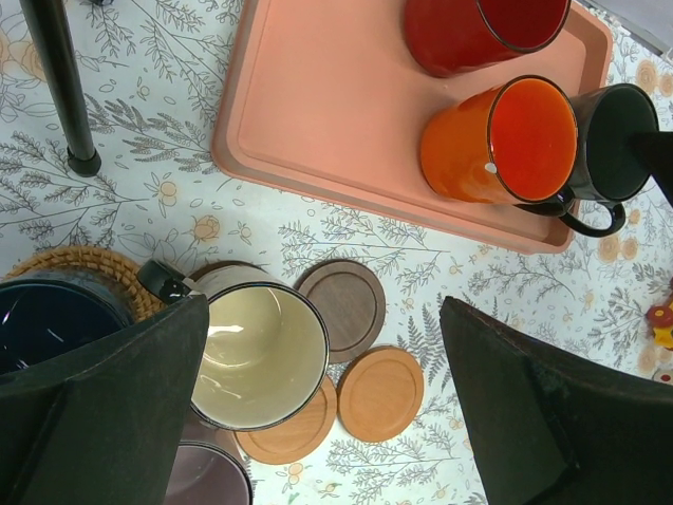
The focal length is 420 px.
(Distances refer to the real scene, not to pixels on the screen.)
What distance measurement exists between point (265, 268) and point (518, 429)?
257 mm

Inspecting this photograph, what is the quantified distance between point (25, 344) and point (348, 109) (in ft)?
0.907

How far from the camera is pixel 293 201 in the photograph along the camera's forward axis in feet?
1.087

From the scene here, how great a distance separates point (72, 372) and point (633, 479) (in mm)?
96

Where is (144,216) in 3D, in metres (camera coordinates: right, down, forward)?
(-0.135, -0.026, 0.288)

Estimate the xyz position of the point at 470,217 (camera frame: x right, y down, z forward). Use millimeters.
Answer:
(123, -33, 383)

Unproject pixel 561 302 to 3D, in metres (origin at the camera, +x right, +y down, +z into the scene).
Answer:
(0.255, 0.057, 0.471)

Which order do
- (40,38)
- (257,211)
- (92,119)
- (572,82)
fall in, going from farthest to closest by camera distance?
1. (572,82)
2. (257,211)
3. (92,119)
4. (40,38)

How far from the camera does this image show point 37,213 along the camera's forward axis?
0.263 meters

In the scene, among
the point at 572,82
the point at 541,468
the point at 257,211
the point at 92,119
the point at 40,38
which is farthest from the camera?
the point at 572,82

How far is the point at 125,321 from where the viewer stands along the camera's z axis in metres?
0.209

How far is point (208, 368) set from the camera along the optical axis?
29.6cm

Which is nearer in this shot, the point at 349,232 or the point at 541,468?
the point at 541,468

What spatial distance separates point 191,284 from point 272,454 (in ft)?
0.598

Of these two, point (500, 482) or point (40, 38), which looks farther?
point (40, 38)

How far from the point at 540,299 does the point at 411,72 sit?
28.1 centimetres

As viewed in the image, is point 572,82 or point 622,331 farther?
point 622,331

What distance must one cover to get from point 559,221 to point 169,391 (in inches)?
16.29

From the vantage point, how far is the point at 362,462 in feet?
1.263

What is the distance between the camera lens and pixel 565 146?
1.027ft

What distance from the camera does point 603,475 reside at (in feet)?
0.214

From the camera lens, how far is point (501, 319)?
43.6 centimetres

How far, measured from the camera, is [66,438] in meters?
0.068
